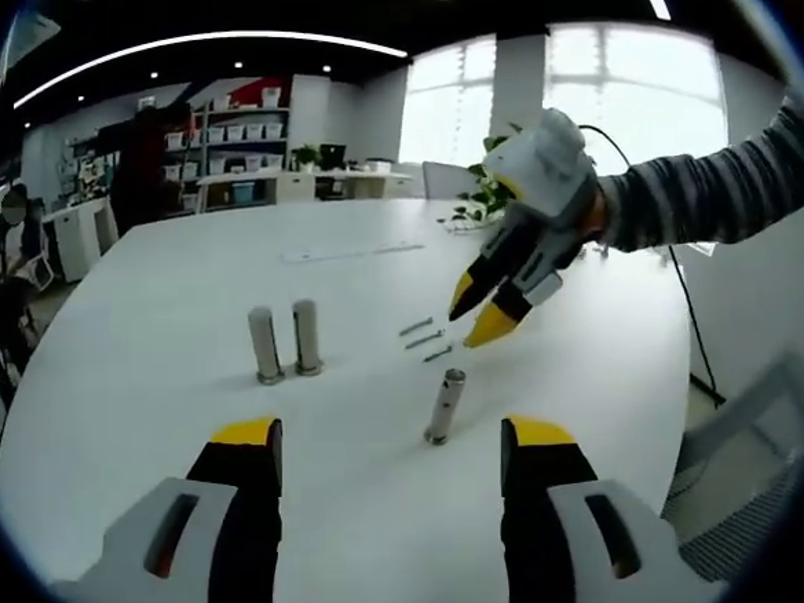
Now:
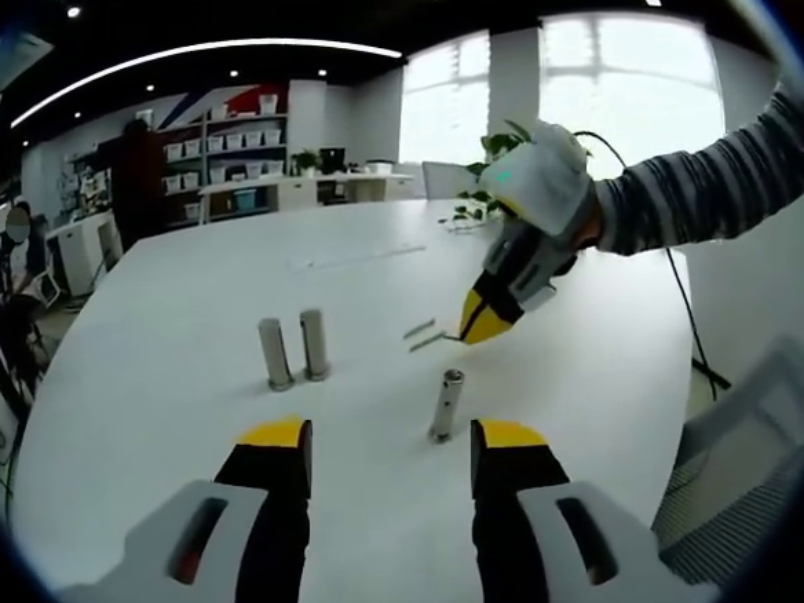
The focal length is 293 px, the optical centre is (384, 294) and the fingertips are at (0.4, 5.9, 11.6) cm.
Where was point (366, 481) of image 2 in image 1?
[356, 481]
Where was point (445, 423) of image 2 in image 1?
[443, 424]
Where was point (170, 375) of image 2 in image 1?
[157, 363]
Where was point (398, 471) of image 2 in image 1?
[390, 472]
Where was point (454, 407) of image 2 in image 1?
[453, 409]
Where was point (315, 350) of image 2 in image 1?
[307, 344]
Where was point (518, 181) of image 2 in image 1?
[518, 159]
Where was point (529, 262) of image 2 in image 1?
[532, 253]
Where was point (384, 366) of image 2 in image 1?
[378, 364]
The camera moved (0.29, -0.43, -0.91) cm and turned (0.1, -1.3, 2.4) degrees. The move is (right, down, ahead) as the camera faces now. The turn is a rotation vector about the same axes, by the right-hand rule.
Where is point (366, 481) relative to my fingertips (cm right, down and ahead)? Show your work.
Match in image 1: (356, 481)
Lens distortion: too large to triangulate
Estimated depth ≈ 16.9 cm
Right of the camera ≈ -1.2 cm
Down from the camera ≈ 12.6 cm
Offset = (right, down, depth) - fingertips = (-1.2, 12.6, 16.9) - (0.4, 5.9, 11.6) = (-1.6, 6.7, 5.3) cm
Would the fingertips close on that exact spot? no
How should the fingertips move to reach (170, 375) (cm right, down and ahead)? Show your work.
Match in image 1: (157, 363)
Lens distortion: too large to triangulate
Estimated depth ≈ 23.6 cm
Right of the camera ≈ -22.4 cm
Down from the camera ≈ 8.4 cm
Offset = (right, down, depth) - fingertips = (-22.4, 8.4, 23.6) - (0.4, 5.9, 11.6) = (-22.8, 2.5, 12.0) cm
Would the fingertips close on that exact spot? no
